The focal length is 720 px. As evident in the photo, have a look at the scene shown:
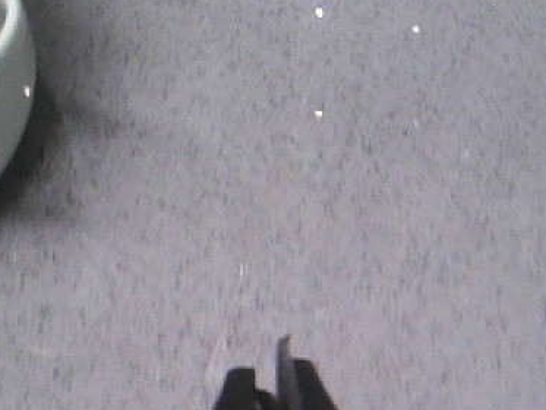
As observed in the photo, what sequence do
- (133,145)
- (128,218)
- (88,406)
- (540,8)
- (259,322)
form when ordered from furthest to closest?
(540,8) > (133,145) > (128,218) > (259,322) > (88,406)

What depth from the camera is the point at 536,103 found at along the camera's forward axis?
16.16 inches

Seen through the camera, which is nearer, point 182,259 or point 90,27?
point 182,259

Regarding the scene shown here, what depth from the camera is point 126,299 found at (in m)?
0.331

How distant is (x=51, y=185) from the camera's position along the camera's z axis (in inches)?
14.23

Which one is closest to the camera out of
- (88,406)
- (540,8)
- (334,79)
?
(88,406)

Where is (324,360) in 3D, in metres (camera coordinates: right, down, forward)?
(0.023, 0.070, 0.320)

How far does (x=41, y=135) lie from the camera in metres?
0.378

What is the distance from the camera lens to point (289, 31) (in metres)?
0.430

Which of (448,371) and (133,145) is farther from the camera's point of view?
(133,145)

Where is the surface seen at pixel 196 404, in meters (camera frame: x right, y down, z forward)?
(-0.033, 0.086, 0.306)

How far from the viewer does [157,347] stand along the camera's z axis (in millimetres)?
319

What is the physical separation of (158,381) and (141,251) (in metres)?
0.066

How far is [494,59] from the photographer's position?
427mm

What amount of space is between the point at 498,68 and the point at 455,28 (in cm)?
3.7

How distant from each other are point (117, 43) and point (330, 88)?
0.409ft

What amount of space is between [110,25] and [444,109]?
0.198 m

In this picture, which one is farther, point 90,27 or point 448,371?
point 90,27

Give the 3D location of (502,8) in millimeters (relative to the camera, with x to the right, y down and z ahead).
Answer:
(141, -120, 451)

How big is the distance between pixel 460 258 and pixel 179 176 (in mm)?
146

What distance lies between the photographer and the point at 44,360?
1.025ft

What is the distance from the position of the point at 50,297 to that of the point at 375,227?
15.9cm

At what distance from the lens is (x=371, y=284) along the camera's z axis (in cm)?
34.3
